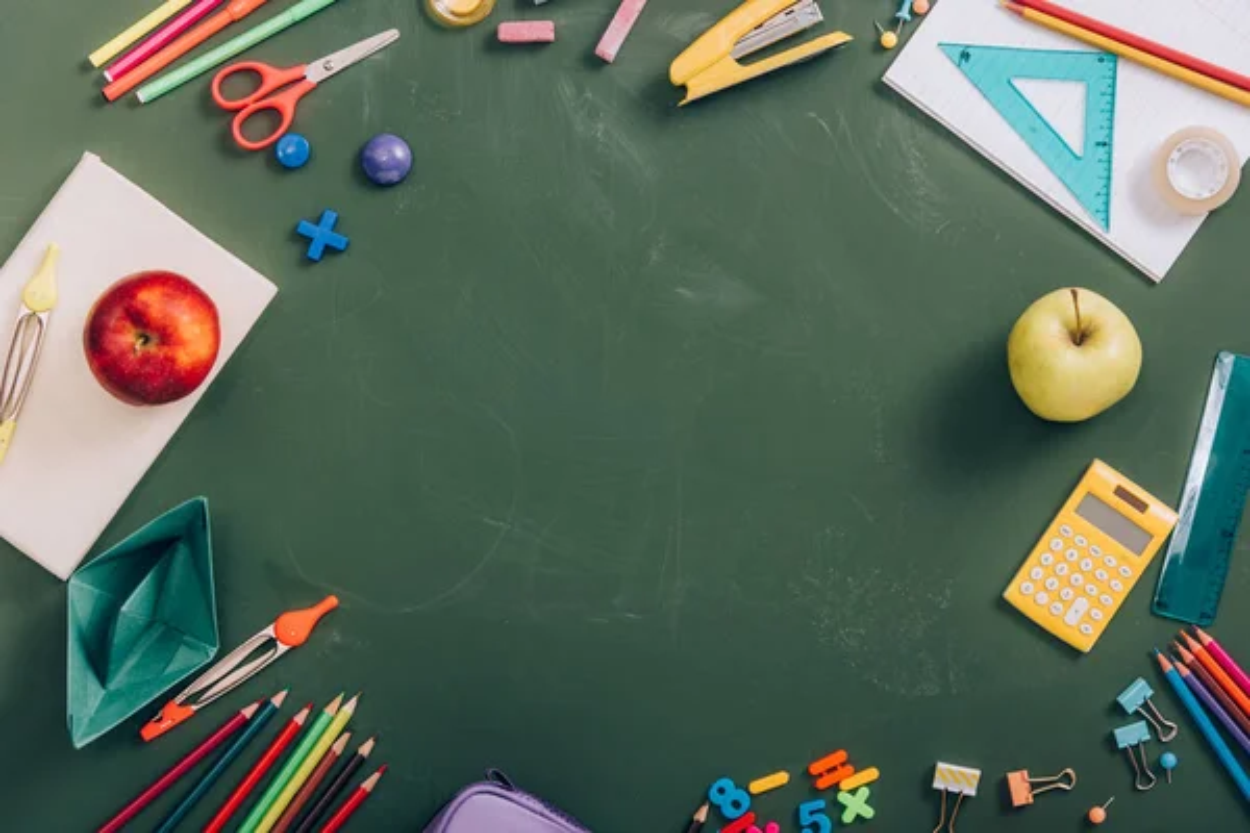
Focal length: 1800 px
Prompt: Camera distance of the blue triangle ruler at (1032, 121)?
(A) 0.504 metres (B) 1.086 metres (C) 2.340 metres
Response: B

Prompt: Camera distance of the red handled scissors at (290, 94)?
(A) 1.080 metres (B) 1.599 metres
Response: A

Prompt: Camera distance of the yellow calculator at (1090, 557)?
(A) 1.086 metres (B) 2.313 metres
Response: A

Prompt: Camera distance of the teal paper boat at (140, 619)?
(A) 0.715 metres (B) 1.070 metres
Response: B

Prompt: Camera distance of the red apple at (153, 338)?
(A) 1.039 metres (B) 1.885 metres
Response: A

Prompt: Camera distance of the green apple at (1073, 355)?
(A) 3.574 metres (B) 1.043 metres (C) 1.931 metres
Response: B

